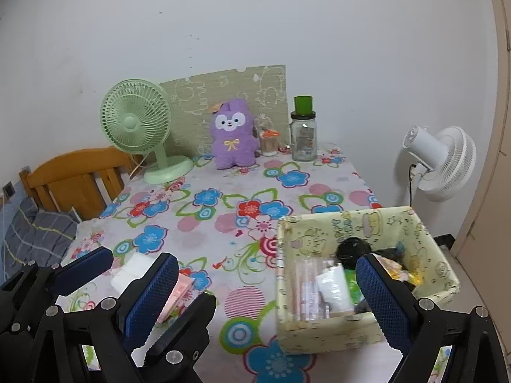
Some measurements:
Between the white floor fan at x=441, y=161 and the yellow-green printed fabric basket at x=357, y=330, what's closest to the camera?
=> the yellow-green printed fabric basket
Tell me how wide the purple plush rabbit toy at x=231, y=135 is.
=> 13 centimetres
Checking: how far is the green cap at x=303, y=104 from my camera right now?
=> 58 centimetres
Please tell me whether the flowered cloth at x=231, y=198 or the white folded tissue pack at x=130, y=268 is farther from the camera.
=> the flowered cloth
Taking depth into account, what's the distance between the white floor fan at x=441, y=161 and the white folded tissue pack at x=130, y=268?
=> 89 centimetres
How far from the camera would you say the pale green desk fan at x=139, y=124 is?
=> 49 centimetres
